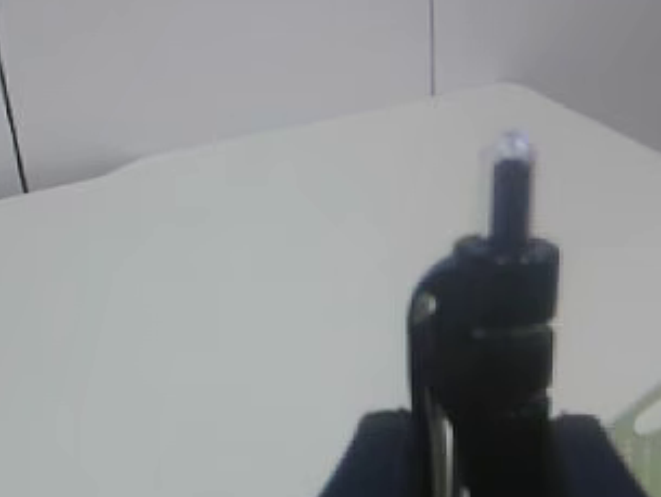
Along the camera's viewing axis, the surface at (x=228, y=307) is 0.748 metres out.
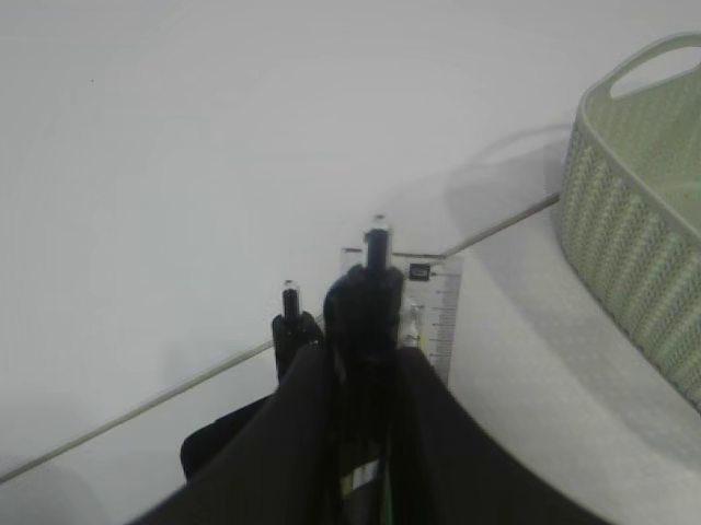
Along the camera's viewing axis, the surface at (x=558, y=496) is 0.067 metres out.
